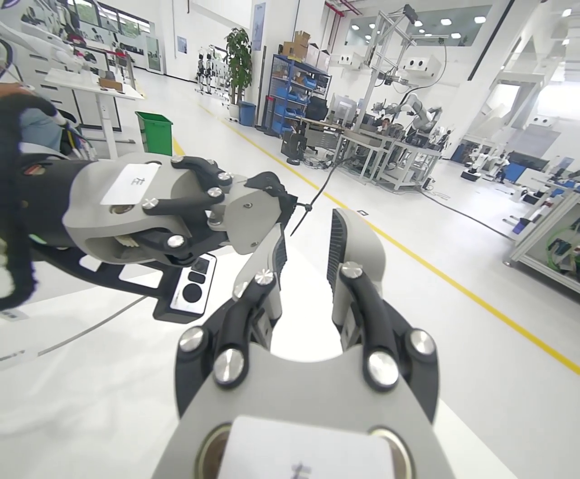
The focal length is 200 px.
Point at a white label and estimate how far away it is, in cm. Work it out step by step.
Pixel: (263, 448)
Endpoints: (226, 447), (389, 447)
Span in pixels = 389 - 226 = 163 px
True span: about 3.6 cm
Distance from the camera = focal length * true span / span in pixels = 200 * 3.6 / 163 = 4.4 cm
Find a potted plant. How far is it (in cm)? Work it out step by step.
Pixel: (238, 47)
Endpoints: (229, 74), (251, 72)
Span in pixels = sqrt((251 - 229)^2 + (74 - 72)^2) = 22 px
True span: about 50.4 cm
Distance from the camera = focal length * true span / span in pixels = 200 * 50.4 / 22 = 458.2 cm
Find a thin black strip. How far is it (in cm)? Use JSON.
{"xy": [482, 55], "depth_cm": 482.6}
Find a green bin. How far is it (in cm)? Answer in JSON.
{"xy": [156, 127], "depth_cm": 195.0}
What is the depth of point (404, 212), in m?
2.88
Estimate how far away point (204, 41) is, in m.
5.44
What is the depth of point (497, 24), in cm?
454.1
